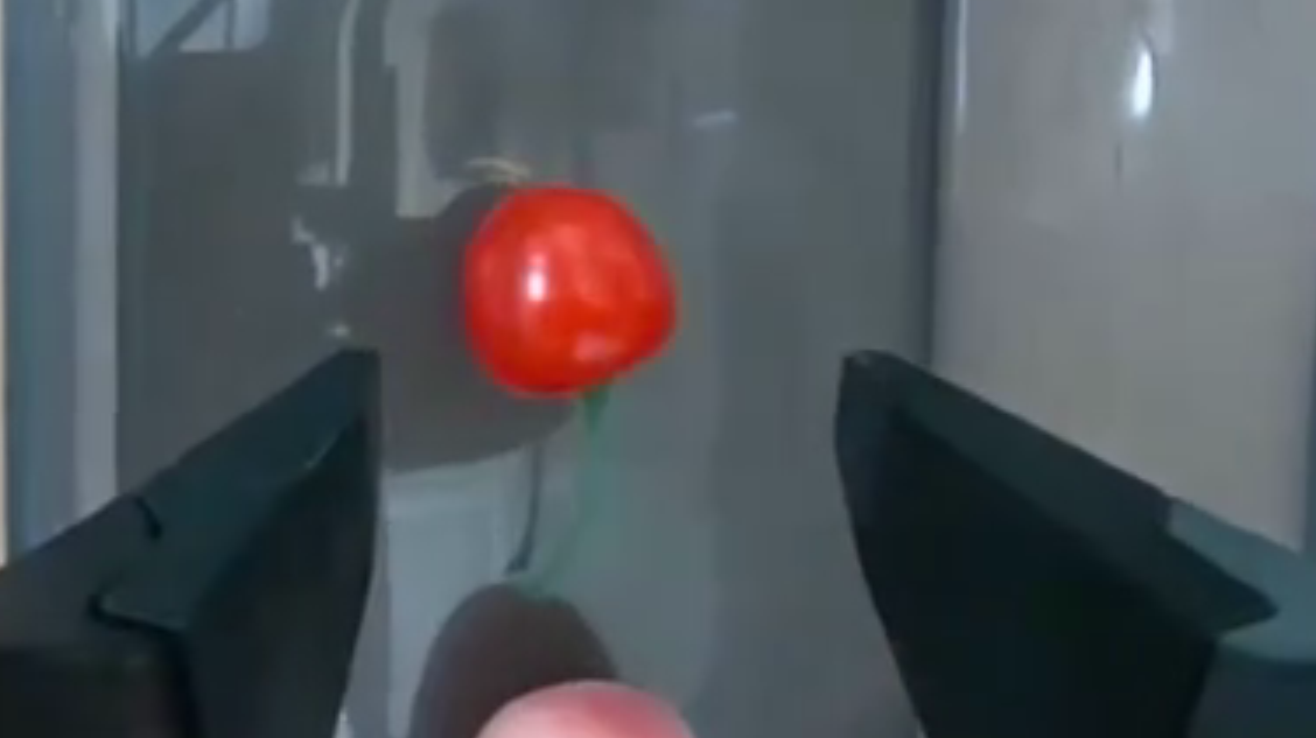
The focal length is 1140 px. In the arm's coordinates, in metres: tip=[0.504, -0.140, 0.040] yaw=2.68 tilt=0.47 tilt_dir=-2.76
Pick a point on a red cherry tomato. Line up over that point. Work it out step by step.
Red cherry tomato: at (572, 288)
Where the gripper would land: (534, 370)
Gap right in the picture ≈ 0.004 m
Gap up in the picture ≈ 0.010 m
Picture right, in the arm's axes = (cos(yaw), sin(yaw)) = (cos(2.68), sin(2.68)) = (-0.895, 0.445)
Picture up, in the arm's axes = (-sin(yaw), cos(yaw)) = (-0.445, -0.895)
Move = gap right × picture right + gap up × picture up = 0.004 × (-0.895, 0.445) + 0.010 × (-0.445, -0.895) = (-0.008, -0.007) m
Goal = tip + move = (0.504, -0.140) + (-0.008, -0.007) = (0.496, -0.147) m
Length of the move = √((-0.008)² + (-0.007)²) = 0.011 m
Lined up already (within 0.02 m)? 0.011 < 0.02, so yes
